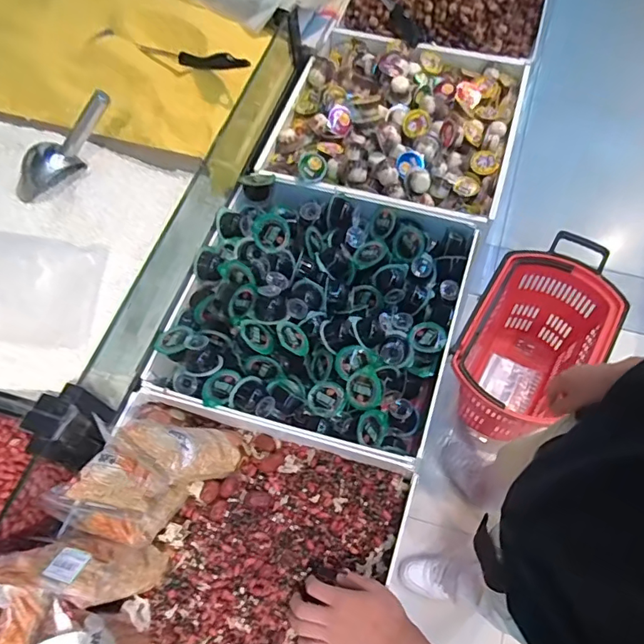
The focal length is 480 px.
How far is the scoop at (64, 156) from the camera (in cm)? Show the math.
Edge pixels: (16, 185), (109, 104)
True span ≈ 16.4 cm
Span in the image = sqrt((109 - 16)^2 + (185 - 104)^2) = 123 px
Depth = focal length * true span / span in the image = 480 * 16.4 / 123 = 64.0 cm
